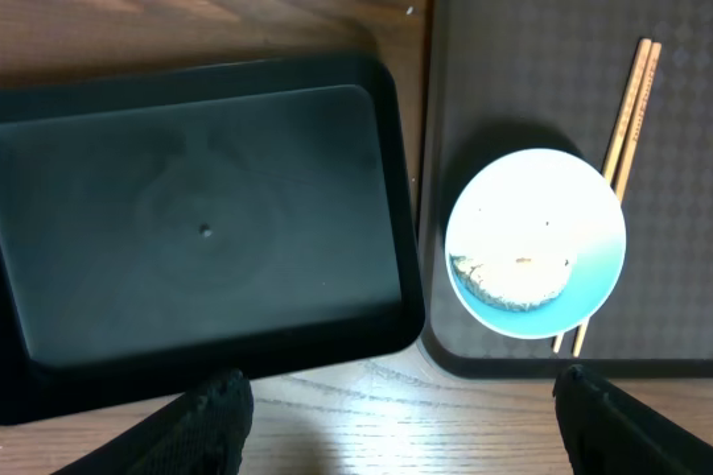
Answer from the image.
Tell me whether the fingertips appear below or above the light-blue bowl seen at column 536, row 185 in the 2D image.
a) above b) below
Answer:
b)
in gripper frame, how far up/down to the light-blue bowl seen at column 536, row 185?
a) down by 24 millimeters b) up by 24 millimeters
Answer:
a)
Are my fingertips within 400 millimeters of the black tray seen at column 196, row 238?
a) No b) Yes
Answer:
b)
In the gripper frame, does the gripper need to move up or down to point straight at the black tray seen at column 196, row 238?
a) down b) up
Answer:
a)
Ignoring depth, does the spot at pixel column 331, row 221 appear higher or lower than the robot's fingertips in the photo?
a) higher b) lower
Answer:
a)
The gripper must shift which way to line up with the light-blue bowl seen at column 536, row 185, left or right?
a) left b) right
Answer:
b)
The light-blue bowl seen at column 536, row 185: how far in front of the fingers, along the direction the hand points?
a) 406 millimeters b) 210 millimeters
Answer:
b)
